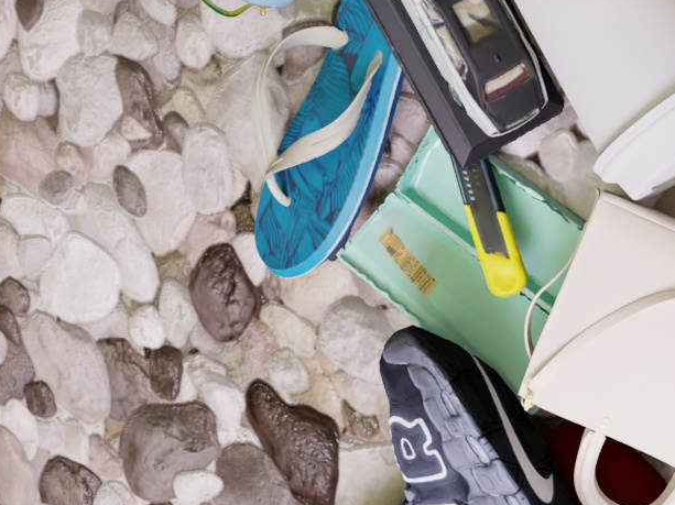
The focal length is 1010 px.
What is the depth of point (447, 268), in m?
0.706
